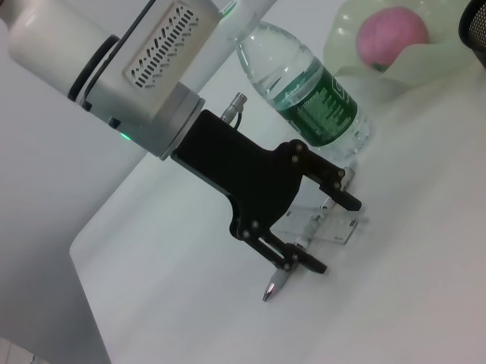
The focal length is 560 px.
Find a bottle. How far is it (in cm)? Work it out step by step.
Pixel: (283, 69)
Opposite edges: (223, 11), (361, 149)
Span in pixels = sqrt((361 - 223)^2 + (149 - 11)^2) = 195 px
Physical span ≈ 18.1 cm
Distance from the camera = focal length * physical span / span in pixels = 560 * 18.1 / 195 = 52.0 cm
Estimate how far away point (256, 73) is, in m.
0.498
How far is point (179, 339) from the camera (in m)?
0.535
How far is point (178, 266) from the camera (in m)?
0.626
